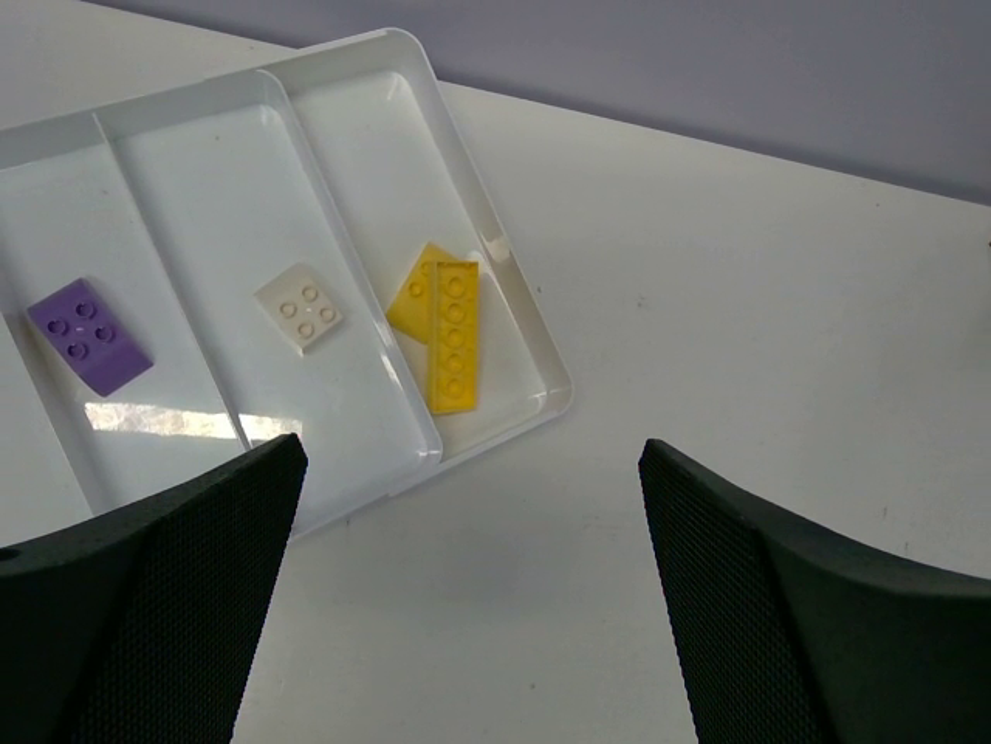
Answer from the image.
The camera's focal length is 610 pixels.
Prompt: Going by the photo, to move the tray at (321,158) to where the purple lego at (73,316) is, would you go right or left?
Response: Left.

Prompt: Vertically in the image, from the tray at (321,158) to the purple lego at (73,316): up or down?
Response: Down.

